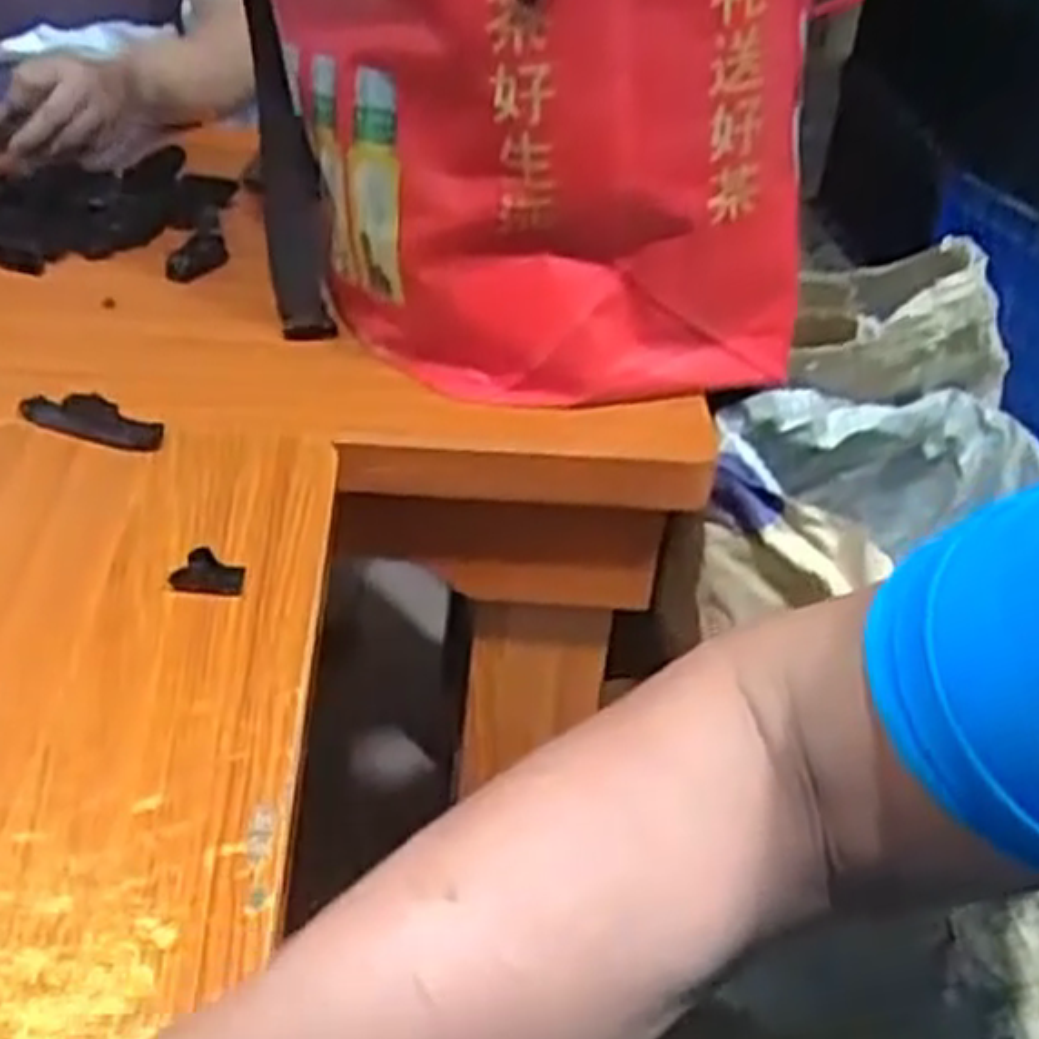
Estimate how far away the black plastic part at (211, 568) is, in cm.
56.3
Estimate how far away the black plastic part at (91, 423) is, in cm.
65.7
